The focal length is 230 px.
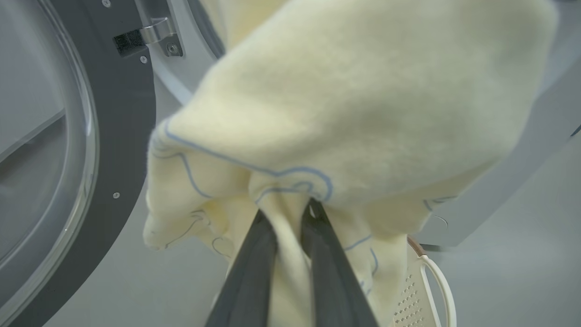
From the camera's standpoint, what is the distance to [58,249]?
134 millimetres

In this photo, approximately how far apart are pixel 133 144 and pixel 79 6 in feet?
0.435

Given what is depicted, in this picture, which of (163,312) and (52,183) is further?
(163,312)

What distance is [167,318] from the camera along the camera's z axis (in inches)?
16.75

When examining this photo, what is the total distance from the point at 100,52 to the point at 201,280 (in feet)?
1.404

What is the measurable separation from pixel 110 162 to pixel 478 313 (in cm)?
62.9

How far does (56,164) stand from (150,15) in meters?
0.167

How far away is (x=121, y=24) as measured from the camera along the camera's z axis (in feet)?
0.651

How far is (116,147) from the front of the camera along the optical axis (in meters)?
0.229

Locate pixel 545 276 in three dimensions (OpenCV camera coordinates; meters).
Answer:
(0.533, 0.238, 0.457)

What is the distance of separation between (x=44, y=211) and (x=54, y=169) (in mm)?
37

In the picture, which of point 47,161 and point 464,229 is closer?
point 47,161

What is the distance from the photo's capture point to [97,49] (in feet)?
0.601

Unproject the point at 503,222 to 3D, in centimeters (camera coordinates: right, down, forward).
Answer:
(51.4, 14.2, 54.1)

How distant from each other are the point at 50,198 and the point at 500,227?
79.0cm

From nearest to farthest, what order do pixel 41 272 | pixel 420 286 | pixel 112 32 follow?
pixel 41 272
pixel 112 32
pixel 420 286

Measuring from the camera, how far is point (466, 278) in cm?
46.0

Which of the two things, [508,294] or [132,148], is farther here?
[508,294]

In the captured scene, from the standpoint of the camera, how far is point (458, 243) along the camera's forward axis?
1.628ft

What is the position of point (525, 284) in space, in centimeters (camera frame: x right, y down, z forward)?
(47.5, 24.6, 44.8)

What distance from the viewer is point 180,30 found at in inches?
9.32

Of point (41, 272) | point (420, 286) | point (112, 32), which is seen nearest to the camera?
point (41, 272)

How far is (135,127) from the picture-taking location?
0.803ft
